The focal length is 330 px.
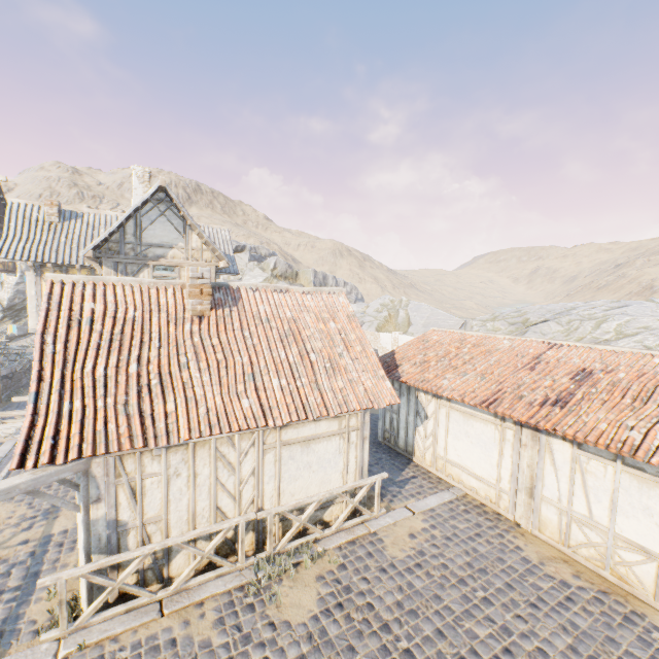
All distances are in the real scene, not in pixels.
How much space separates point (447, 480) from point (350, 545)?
14.1 feet

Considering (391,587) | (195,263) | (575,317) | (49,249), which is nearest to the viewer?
(391,587)

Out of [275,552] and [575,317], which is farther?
[575,317]

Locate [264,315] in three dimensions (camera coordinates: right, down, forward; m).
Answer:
(-1.79, -0.38, 9.02)

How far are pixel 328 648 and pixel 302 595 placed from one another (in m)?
1.08

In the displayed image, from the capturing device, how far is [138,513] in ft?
19.7

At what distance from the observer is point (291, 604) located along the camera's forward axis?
6.12 meters

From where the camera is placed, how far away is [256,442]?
7.02 metres

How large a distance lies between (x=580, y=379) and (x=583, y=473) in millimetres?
2268

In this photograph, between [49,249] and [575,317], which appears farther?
[575,317]

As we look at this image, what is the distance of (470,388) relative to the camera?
9281 mm

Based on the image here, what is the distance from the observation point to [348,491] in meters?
8.41

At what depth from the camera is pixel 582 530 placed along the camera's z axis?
7.26m

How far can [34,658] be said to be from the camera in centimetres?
505

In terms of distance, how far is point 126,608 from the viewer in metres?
5.75

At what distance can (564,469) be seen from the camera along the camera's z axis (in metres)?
7.55

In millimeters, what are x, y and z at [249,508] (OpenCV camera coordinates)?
(-1721, 3852, 7105)

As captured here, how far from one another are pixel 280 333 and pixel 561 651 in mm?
8094

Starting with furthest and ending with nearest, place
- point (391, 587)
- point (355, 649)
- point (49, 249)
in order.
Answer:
point (49, 249) → point (391, 587) → point (355, 649)

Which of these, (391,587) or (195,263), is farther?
(195,263)

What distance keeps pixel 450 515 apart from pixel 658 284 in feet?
255

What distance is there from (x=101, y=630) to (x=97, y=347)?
4.89 metres

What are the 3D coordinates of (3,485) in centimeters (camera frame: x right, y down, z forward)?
(-463, 222, 468)
